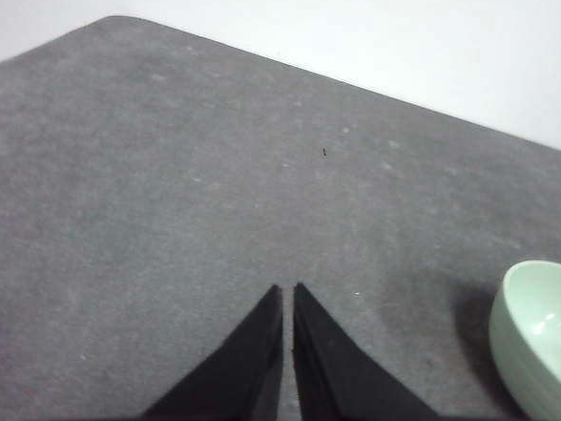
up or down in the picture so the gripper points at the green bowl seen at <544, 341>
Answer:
down
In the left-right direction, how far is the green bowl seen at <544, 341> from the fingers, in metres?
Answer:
0.178m right
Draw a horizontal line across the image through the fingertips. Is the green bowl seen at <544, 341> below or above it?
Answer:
below
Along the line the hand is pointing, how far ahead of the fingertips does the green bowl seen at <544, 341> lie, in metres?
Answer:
~0.145m
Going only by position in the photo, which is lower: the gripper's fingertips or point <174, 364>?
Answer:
point <174, 364>
